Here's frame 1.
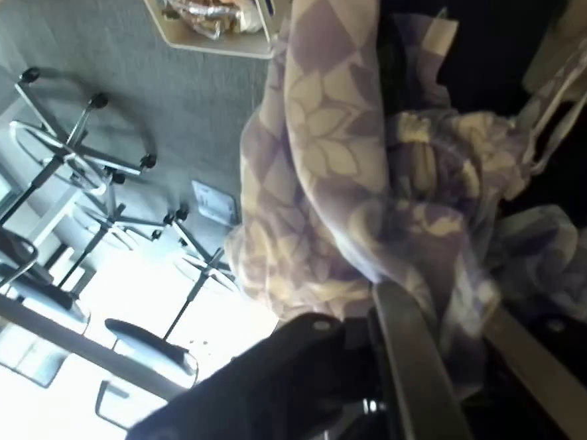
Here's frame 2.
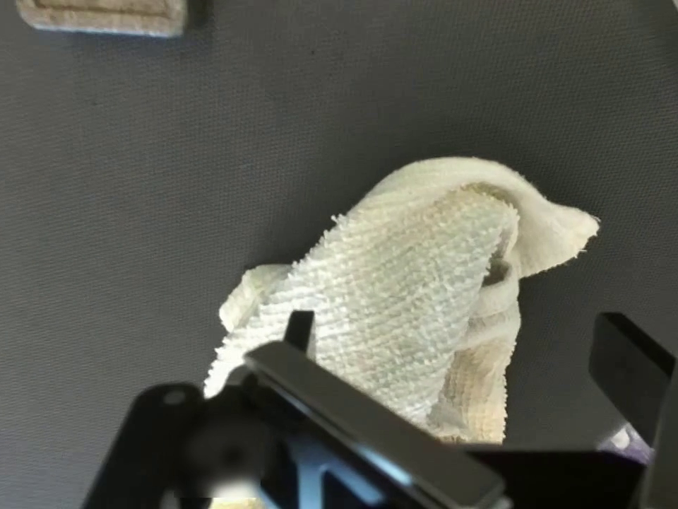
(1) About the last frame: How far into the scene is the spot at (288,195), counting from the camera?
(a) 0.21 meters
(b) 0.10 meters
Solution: a
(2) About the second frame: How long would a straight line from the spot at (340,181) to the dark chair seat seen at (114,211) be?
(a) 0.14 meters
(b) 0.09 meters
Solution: b
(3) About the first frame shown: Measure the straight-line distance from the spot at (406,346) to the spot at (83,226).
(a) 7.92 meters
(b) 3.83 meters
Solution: b
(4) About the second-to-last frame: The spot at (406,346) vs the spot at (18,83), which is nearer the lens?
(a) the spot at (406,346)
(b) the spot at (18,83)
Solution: a
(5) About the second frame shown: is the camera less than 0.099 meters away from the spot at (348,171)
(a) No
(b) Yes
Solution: a
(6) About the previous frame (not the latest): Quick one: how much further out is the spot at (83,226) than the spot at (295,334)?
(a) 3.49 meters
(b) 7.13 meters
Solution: a
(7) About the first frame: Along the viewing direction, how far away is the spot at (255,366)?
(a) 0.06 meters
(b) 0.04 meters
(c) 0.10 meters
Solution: c
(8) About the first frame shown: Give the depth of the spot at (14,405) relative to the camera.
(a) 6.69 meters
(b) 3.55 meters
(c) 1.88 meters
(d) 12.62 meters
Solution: b
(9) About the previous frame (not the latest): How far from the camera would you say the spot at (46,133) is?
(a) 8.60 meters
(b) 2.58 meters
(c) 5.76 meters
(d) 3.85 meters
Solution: b
